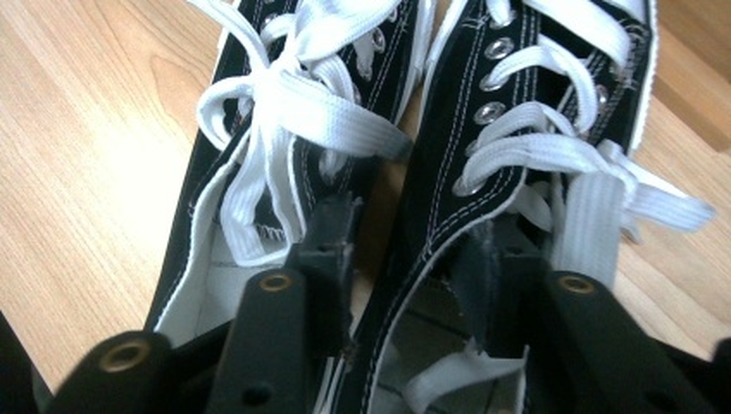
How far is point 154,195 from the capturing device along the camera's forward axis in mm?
180

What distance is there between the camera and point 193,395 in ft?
0.204

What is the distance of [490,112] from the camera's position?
104mm

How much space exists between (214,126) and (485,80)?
8.2 cm

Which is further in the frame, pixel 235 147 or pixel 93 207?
pixel 93 207

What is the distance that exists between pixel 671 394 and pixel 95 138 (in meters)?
0.230

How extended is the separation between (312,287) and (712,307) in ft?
0.612

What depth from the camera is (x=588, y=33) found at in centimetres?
13.2

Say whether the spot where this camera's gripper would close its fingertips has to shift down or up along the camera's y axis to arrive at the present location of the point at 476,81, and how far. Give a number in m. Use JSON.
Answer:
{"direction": "up", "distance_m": 0.044}

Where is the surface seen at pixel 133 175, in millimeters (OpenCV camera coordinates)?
(-113, -15, 183)

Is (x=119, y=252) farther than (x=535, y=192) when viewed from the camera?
Yes

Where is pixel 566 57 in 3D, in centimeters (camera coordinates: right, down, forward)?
(7.0, -5.2, 13.0)

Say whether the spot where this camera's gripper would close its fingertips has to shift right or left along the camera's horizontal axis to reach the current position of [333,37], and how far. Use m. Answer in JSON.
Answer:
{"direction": "left", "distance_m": 0.018}

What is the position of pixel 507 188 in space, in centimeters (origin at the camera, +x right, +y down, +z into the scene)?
(3.3, -0.4, 8.6)

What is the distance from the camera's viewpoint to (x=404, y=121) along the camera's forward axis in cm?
18.2

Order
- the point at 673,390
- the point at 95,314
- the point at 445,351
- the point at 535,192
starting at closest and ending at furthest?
the point at 673,390 → the point at 535,192 → the point at 445,351 → the point at 95,314

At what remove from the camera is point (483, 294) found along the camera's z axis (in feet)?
0.261

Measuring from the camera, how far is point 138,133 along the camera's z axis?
0.612 feet

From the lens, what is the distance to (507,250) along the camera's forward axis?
0.250 ft

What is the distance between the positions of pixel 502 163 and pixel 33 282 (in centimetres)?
21.1

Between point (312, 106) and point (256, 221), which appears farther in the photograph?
point (256, 221)

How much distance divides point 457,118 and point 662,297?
136mm

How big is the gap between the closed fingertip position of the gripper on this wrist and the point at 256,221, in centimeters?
5.0

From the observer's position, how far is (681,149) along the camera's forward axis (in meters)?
0.176

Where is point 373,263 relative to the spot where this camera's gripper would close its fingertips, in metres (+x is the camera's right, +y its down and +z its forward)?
(-0.005, 0.019, 0.058)

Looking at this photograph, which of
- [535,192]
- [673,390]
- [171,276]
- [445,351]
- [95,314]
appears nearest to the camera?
[673,390]

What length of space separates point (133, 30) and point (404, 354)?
0.212m
